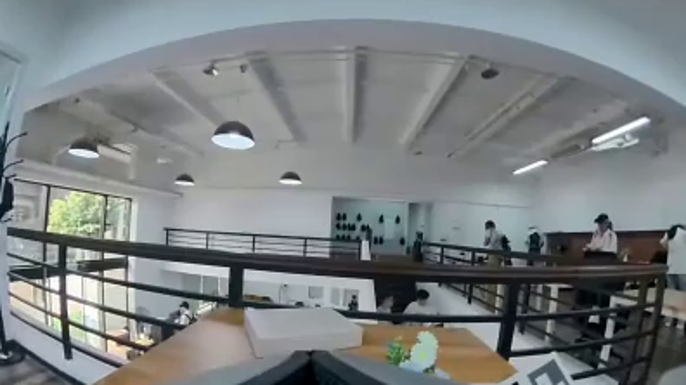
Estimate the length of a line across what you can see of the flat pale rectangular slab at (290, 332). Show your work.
Actual span ≈ 33.7 cm
Endpoints: (246, 332), (361, 332)
Apparent span = 361 - 246 = 115 px
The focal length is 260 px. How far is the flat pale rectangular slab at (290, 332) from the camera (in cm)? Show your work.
Distance from the camera = focal length * actual span / apparent span = 260 * 33.7 / 115 = 76.2 cm
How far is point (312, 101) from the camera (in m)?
5.17
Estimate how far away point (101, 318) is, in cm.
549.1
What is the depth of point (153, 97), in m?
4.35
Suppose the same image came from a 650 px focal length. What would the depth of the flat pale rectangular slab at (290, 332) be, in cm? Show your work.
Distance from the camera = focal length * actual span / apparent span = 650 * 33.7 / 115 = 190.5 cm
